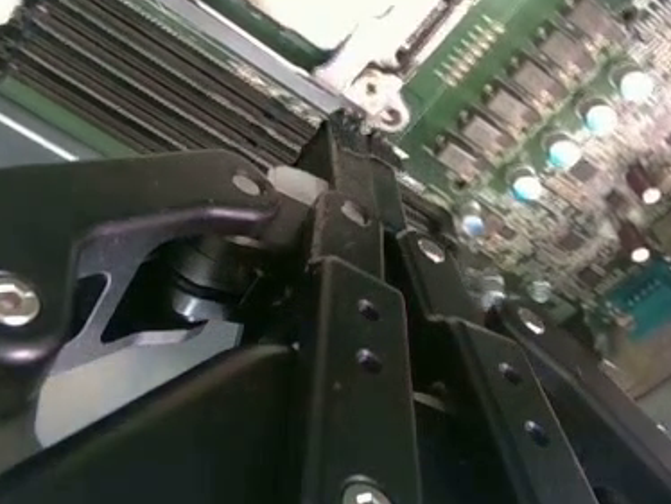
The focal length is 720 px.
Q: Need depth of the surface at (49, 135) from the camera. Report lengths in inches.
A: ~8.1 inches.
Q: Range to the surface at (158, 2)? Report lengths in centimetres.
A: ~18.5 centimetres.
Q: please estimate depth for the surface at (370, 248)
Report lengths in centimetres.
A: ~11.4 centimetres.
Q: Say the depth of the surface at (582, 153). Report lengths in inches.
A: ~8.5 inches.
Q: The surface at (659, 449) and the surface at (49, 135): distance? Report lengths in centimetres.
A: ~17.8 centimetres.
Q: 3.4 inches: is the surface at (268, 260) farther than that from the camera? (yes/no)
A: Yes.
